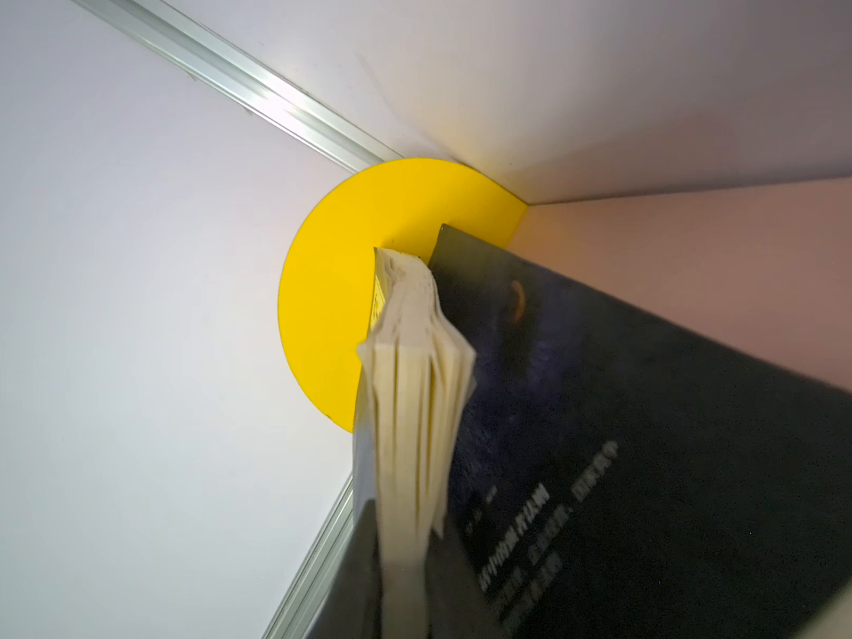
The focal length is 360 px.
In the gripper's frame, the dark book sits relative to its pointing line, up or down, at 24 millimetres up.
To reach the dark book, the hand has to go right.
